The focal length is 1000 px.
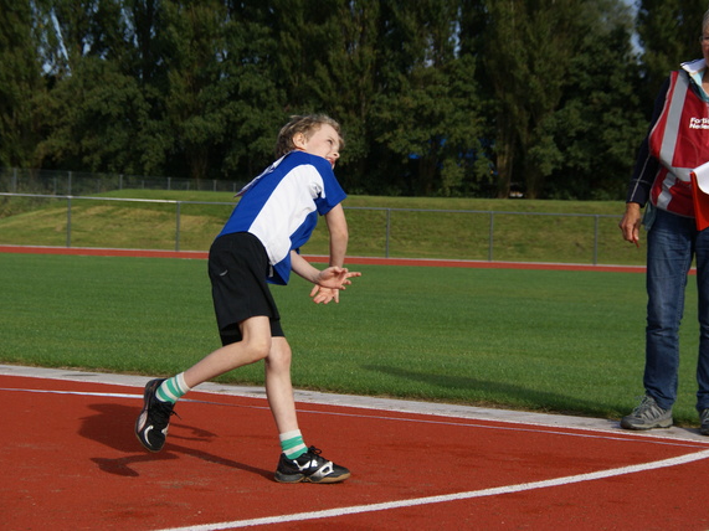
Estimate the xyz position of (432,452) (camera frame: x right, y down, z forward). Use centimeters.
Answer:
(43, 102, 547)

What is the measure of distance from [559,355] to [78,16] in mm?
64373

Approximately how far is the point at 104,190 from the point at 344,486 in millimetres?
54158

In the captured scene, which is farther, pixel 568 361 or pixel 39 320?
pixel 39 320

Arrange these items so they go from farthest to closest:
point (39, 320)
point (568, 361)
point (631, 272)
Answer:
point (631, 272) > point (39, 320) > point (568, 361)

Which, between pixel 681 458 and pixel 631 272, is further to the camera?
pixel 631 272

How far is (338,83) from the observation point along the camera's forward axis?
5899cm

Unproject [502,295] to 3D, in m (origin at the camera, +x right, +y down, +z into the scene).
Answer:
(2.82, 0.58, 19.06)

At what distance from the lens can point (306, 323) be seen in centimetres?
1285

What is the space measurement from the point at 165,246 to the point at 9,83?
32405mm

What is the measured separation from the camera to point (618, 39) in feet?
190

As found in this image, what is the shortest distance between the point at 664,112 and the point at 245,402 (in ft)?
11.1

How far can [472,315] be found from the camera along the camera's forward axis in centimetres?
1457

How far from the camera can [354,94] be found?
59319 millimetres

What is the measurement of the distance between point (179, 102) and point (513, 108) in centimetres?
2107

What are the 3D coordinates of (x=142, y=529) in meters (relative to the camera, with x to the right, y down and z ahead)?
(-0.81, 1.01, 3.86)

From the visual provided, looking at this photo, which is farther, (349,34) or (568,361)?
(349,34)

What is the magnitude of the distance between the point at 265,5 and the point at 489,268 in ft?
134

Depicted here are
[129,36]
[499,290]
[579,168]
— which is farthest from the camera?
[129,36]

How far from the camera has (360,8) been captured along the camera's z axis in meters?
59.1

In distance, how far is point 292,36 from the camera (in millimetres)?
61342

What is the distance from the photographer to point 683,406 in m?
7.38

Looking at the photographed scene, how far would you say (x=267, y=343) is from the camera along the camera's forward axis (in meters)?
4.80
